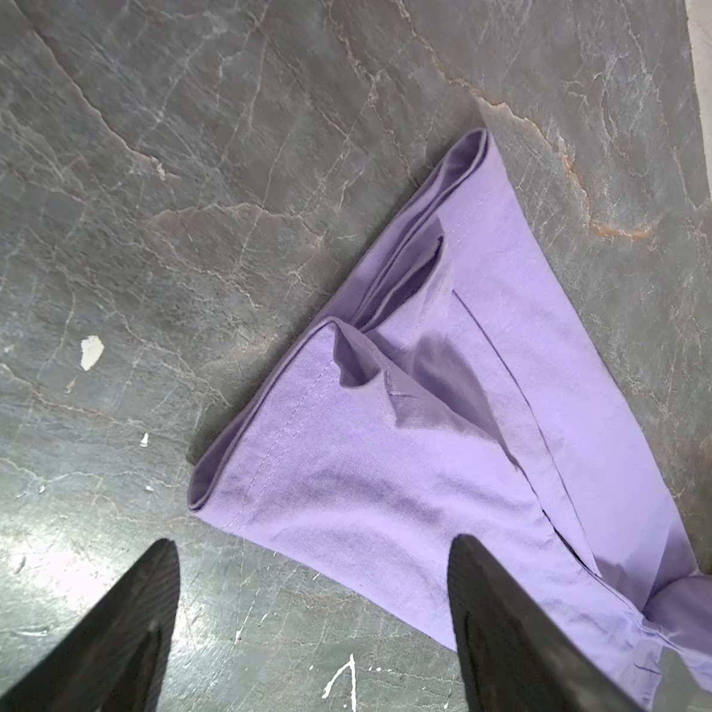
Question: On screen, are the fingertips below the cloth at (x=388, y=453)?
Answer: Yes.

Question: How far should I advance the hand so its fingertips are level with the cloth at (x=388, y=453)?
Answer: The cloth at (x=388, y=453): 8.4 centimeters.

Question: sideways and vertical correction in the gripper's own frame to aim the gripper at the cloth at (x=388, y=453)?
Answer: Move 3.6 centimeters to the right and 4.2 centimeters down.

